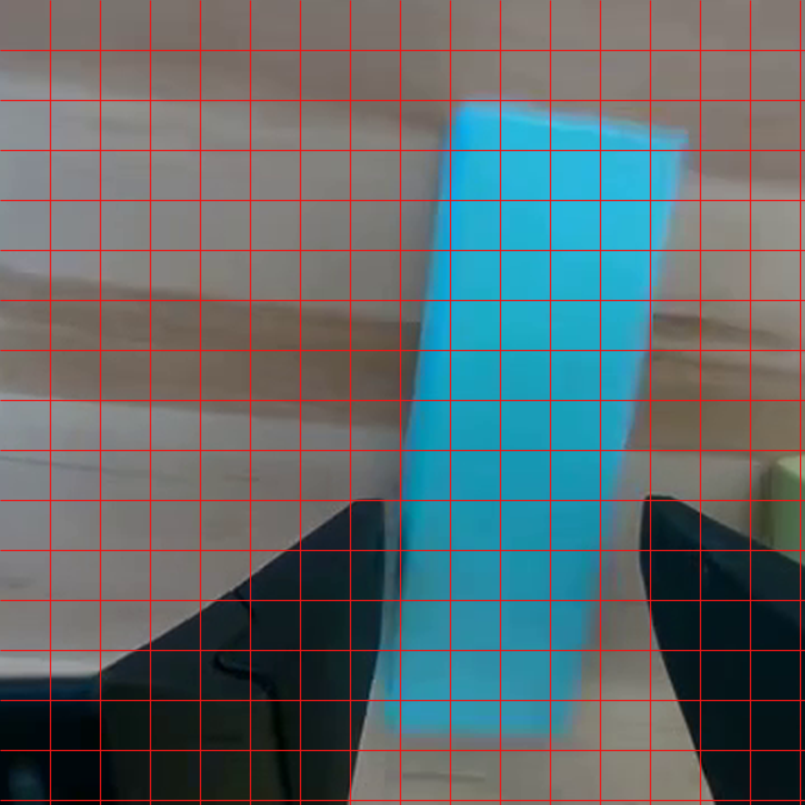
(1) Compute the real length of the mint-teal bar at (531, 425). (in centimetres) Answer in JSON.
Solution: {"result_cm": 9}
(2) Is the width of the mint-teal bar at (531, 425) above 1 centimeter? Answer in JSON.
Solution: {"result": true}
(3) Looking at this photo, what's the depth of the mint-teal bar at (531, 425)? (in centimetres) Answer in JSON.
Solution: {"result_cm": 10}
